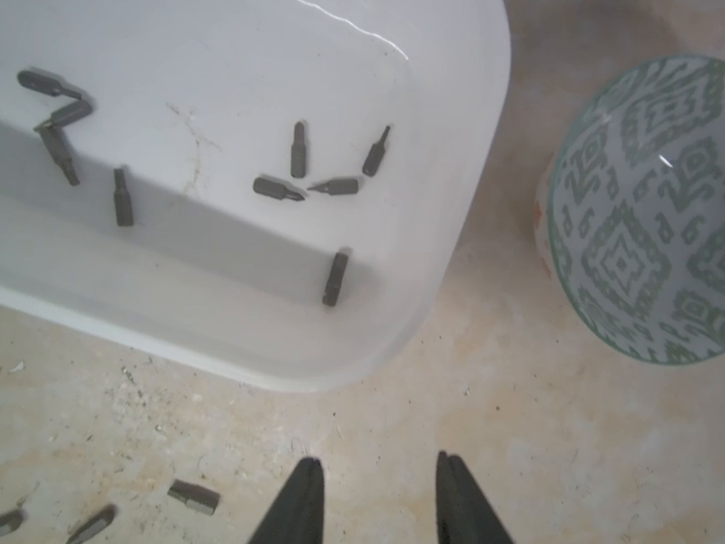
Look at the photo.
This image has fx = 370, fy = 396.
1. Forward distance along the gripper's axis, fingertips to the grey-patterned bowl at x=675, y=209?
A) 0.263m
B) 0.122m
B
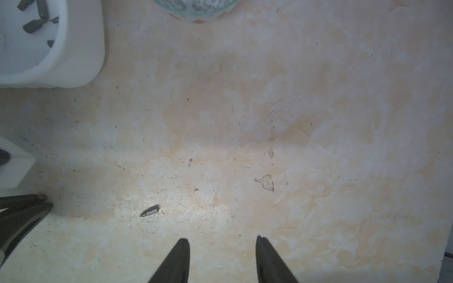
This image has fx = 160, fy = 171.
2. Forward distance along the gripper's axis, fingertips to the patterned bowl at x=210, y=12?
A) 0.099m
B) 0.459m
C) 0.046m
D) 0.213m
A
